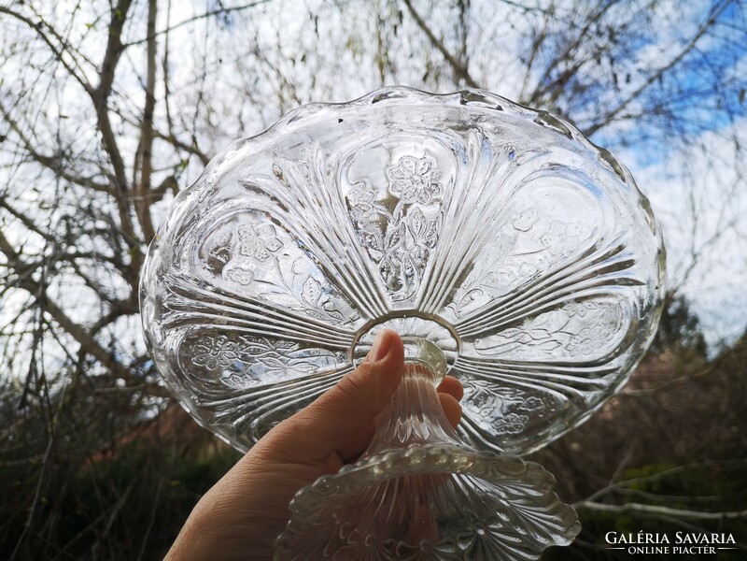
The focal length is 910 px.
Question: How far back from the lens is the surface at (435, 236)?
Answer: 51.3 cm

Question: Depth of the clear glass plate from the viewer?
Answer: 51.4 cm

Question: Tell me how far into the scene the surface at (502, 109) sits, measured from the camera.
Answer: 50.5 cm

